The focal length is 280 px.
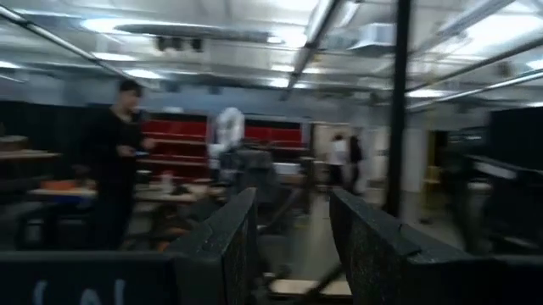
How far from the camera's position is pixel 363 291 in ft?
0.255

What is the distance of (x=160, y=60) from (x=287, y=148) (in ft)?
9.097

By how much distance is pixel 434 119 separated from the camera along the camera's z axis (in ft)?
15.764

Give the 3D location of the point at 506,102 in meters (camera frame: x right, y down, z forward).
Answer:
(3.718, -0.850, 4.321)

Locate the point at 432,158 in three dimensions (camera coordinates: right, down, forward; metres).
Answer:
(2.787, 0.060, 4.784)

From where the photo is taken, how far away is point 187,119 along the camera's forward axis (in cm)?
478.1

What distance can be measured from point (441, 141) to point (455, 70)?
1186 mm

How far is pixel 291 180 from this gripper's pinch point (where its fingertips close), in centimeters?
296.6

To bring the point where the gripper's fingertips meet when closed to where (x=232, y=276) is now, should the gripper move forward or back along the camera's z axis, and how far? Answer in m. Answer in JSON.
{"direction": "back", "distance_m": 0.044}

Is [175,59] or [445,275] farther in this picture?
[175,59]

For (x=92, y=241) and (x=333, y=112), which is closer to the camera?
(x=92, y=241)

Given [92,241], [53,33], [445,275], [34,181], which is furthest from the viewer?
[53,33]

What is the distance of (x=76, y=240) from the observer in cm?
271.6

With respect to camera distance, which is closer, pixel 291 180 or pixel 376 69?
pixel 291 180

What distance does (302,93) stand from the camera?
509.7 centimetres

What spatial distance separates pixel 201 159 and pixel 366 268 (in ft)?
15.366

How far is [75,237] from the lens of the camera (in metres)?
2.714

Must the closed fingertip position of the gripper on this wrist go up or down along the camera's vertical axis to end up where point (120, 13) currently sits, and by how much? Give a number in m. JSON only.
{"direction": "up", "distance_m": 2.047}

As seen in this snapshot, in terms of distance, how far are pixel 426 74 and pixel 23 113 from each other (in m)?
6.587

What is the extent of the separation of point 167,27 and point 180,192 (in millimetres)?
2502

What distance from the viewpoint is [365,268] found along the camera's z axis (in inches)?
3.03

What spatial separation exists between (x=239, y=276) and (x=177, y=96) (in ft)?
18.024

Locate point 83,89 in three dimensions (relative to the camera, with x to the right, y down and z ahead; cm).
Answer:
(-350.2, -122.1, 502.1)

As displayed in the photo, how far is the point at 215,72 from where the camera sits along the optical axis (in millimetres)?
5050

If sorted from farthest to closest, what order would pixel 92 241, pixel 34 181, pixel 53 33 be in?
pixel 53 33, pixel 34 181, pixel 92 241

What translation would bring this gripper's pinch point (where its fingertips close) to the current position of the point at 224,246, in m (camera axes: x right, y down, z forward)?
(-0.021, 0.002, -0.047)

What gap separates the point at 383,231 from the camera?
70 millimetres
